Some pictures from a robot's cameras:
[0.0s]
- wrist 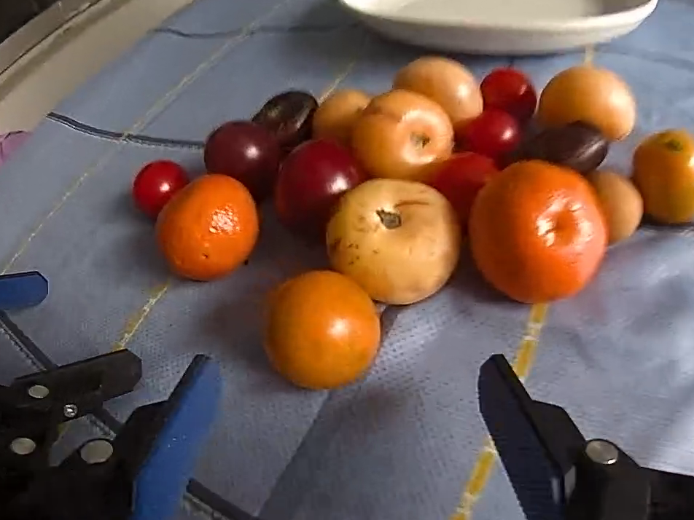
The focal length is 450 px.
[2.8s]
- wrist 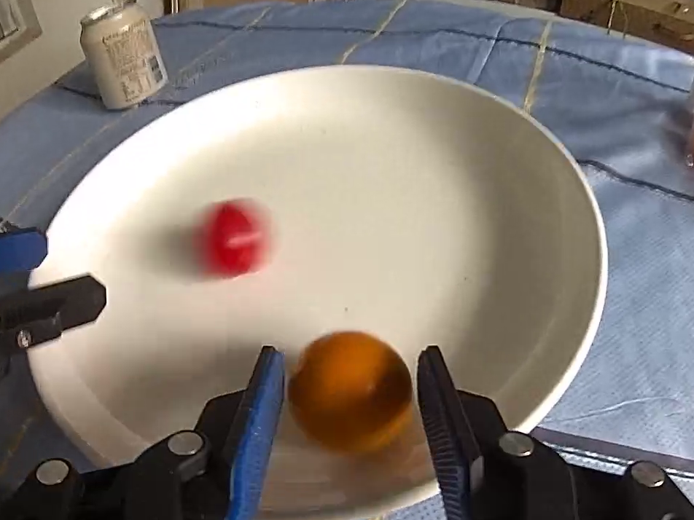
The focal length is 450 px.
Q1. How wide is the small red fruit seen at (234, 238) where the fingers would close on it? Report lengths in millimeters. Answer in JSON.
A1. {"result_mm": 29}

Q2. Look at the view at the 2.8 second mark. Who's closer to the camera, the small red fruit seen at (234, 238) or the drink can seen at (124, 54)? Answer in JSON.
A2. {"result": "small red fruit"}

